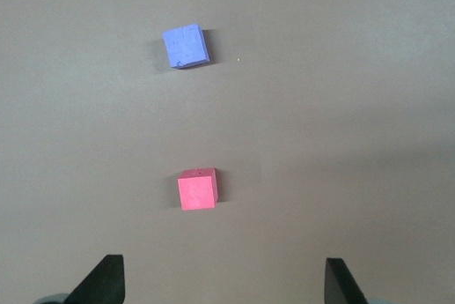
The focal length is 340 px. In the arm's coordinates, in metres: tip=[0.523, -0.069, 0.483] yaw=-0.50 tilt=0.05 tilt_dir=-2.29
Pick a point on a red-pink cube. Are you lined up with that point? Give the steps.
Red-pink cube: pixel (197, 183)
Going straight down, the gripper lands at: (244, 146)
Error right in the image ~ -0.083 m
Error up in the image ~ -0.059 m
Image right, in the arm's axes = (cos(yaw), sin(yaw)) = (cos(-0.50), sin(-0.50)) = (0.878, -0.479)
Image up, in the arm's axes = (-sin(yaw), cos(yaw)) = (0.479, 0.878)
Move = error right * image right + error up * image up = -0.083 * (0.878, -0.479) + (-0.059) * (0.479, 0.878) = (-0.101, -0.012) m
Target = tip + move = (0.523, -0.069) + (-0.101, -0.012) = (0.422, -0.081) m
Length of the move = sqrt((-0.101)**2 + (-0.012)**2) = 0.102 m
Lined up (within 0.02 m)? 0.102 >= 0.02, so no
